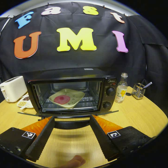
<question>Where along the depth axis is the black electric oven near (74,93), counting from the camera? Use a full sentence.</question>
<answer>The distance from the camera to the black electric oven near (74,93) is 380 mm.</answer>
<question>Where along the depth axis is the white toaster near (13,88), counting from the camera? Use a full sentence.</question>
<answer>The distance from the camera to the white toaster near (13,88) is 313 mm.</answer>
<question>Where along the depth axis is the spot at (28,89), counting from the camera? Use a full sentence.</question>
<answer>The distance from the camera to the spot at (28,89) is 212 mm.</answer>
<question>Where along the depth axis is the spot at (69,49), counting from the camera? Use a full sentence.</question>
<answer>The distance from the camera to the spot at (69,49) is 535 mm.</answer>
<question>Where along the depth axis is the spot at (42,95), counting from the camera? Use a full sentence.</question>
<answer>The distance from the camera to the spot at (42,95) is 294 mm.</answer>
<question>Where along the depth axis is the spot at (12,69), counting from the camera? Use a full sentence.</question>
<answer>The distance from the camera to the spot at (12,69) is 455 mm.</answer>
